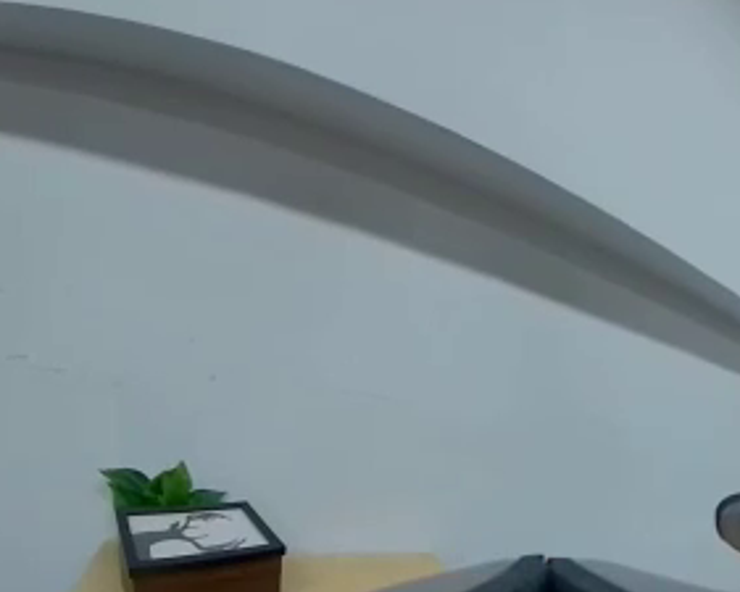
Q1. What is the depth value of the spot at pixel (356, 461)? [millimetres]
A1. about 725 mm

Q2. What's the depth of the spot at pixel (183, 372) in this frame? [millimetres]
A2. about 704 mm

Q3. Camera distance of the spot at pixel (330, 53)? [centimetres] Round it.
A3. about 60 cm

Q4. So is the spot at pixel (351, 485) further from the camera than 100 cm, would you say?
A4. nope

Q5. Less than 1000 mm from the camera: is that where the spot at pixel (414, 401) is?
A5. yep

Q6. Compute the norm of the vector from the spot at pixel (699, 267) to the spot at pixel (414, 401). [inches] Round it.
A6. about 28 in

